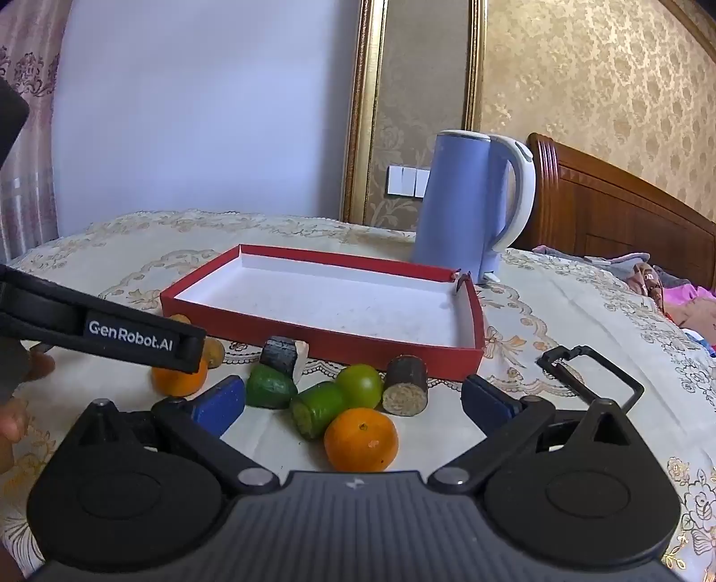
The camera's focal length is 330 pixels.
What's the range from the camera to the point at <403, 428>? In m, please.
0.23m.

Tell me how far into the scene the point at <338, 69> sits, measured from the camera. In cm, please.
91cm.

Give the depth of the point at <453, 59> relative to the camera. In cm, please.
84cm.

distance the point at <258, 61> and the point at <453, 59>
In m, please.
0.64m.

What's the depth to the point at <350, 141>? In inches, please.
37in.

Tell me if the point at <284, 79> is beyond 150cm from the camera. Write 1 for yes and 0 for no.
0

